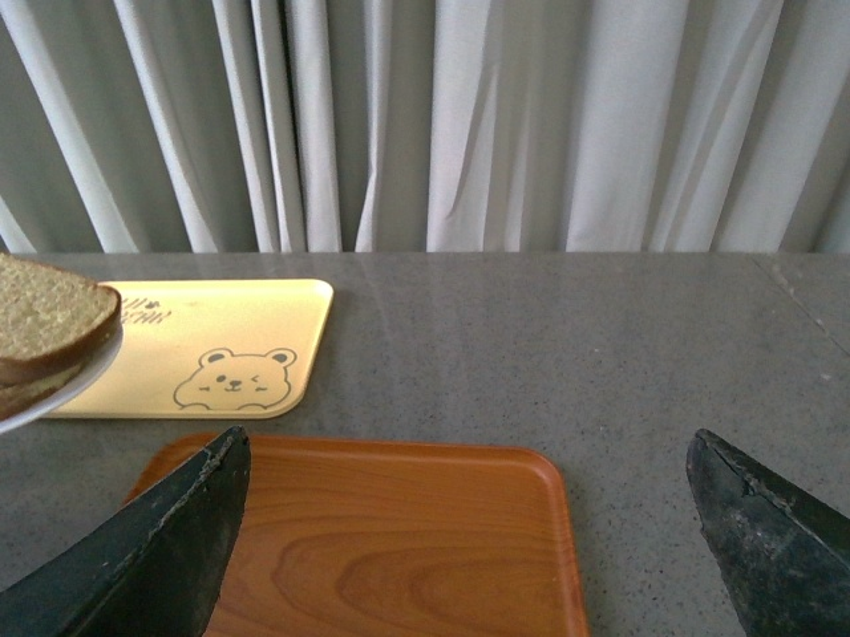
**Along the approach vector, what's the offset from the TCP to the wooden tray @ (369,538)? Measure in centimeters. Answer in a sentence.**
The fingertips would draw level with the wooden tray @ (369,538) after a forward move of 15.6 cm.

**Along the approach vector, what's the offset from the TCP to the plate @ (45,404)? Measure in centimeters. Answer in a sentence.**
The fingertips would draw level with the plate @ (45,404) after a forward move of 16.2 cm.

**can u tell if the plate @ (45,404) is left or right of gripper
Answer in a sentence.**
Horizontally, the plate @ (45,404) is offset from the gripper to the left.

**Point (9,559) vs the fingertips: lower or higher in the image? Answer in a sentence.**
Point (9,559) is lower in the image.

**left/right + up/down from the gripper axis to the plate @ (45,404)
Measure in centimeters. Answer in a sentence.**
In the gripper frame, pointing the fingers straight at the plate @ (45,404) calls for a shift of 22.7 cm to the left and 12.1 cm down.

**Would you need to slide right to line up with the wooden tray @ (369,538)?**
No.

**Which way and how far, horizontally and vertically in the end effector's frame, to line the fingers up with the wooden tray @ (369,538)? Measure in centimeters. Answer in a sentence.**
Aligning the claw with the wooden tray @ (369,538) in the end effector's frame takes 4.5 cm to the left and 22.8 cm down.

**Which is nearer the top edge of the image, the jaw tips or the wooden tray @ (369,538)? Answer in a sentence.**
The jaw tips are nearer the top of the image than the wooden tray @ (369,538).

